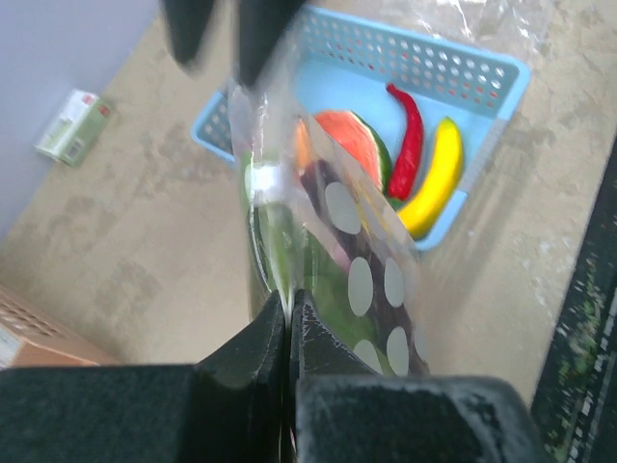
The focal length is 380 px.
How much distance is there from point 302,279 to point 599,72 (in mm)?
463

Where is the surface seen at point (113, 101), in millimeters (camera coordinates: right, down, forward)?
(-320, -212, 593)

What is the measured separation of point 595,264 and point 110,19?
0.736 m

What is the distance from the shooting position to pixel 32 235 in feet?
1.770

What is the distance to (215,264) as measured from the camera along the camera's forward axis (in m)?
0.449

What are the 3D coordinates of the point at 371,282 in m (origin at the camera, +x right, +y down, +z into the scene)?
(0.031, 0.026, 0.202)

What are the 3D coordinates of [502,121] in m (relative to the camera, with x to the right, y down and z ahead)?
(0.169, -0.101, 0.331)

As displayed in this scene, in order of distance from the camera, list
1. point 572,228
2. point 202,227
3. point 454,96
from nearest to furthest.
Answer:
1. point 572,228
2. point 454,96
3. point 202,227

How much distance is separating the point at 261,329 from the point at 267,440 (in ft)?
0.126

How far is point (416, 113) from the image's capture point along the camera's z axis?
423mm

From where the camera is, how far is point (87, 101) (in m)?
0.558

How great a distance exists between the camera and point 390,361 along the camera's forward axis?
0.205 metres

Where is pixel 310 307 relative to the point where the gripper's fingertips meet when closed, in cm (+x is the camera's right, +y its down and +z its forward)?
(0.7, -0.1, -2.6)

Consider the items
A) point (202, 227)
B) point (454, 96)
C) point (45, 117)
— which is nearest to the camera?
point (454, 96)

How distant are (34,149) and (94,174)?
0.340ft

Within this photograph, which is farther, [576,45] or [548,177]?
[576,45]

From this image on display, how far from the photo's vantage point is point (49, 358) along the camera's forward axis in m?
0.398

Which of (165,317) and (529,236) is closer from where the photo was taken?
(529,236)

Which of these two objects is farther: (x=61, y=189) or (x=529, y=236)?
(x=61, y=189)

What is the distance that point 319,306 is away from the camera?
15.8 centimetres

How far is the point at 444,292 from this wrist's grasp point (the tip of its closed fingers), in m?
0.268

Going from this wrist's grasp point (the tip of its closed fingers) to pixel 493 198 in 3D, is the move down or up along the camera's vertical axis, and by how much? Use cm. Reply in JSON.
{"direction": "up", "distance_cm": 6.3}

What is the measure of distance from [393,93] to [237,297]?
0.999ft

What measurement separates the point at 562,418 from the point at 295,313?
338 mm

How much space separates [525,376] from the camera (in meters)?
0.334

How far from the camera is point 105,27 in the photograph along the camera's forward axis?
0.587 meters

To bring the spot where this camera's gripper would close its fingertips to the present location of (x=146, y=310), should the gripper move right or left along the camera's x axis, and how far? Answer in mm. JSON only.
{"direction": "left", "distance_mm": 194}
